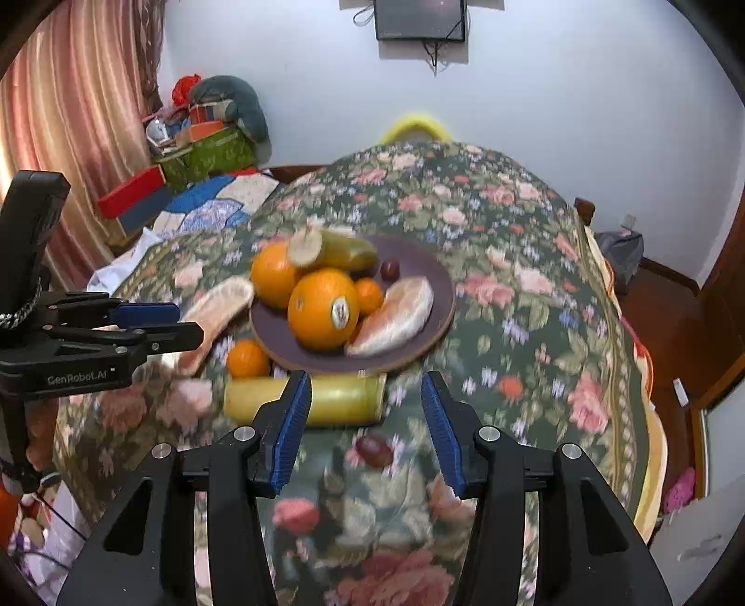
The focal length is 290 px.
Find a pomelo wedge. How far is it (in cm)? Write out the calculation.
Pixel: (396, 317)
Opposite edges: (377, 309), (413, 336)
Size in the image = √((413 − 377)² + (336 − 309)²) = 45 px
Physical size ≈ 3.9 cm
Distance = focal length × physical size / size in the image = 290 × 3.9 / 45 = 25.1 cm
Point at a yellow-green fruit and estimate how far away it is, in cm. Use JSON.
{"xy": [347, 252], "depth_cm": 24.6}
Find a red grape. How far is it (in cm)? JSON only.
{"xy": [375, 451], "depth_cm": 16.6}
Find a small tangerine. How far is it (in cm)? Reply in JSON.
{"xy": [248, 358], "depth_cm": 20.5}
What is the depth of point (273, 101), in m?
1.272
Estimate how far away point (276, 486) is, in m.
0.062
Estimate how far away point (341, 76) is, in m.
1.098
